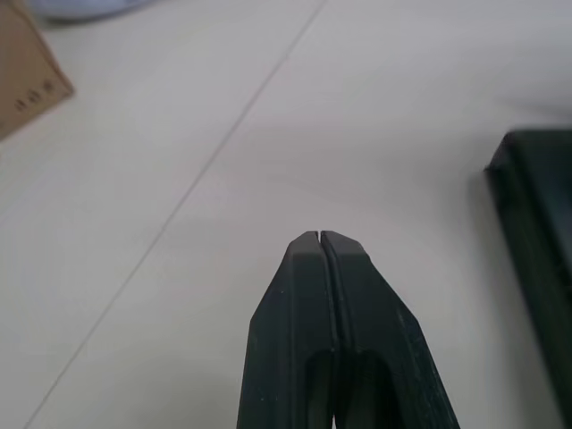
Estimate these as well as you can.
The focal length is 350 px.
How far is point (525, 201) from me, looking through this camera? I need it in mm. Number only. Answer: 165
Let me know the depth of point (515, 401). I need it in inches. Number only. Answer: 5.3
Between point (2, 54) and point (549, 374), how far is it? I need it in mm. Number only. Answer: 376
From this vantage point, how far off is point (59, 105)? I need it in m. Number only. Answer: 0.284
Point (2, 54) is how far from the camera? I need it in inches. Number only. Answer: 9.9
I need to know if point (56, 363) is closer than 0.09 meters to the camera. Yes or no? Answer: No
